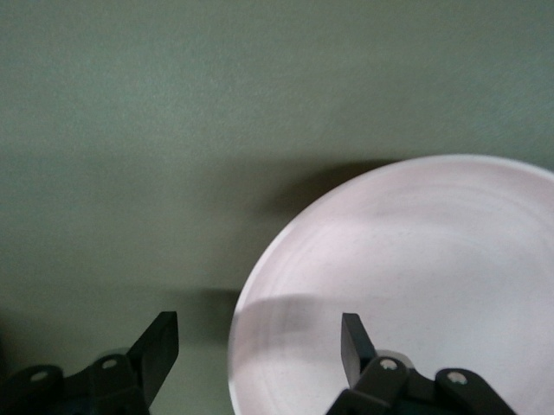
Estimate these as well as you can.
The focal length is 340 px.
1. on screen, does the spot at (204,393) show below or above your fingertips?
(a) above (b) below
b
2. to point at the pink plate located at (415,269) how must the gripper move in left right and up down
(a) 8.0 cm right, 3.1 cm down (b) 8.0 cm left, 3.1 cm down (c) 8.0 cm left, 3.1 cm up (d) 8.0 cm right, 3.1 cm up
d
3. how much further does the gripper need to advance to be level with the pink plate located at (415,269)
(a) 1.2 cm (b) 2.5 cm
a
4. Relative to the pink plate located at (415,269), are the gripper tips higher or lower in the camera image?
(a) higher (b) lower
b
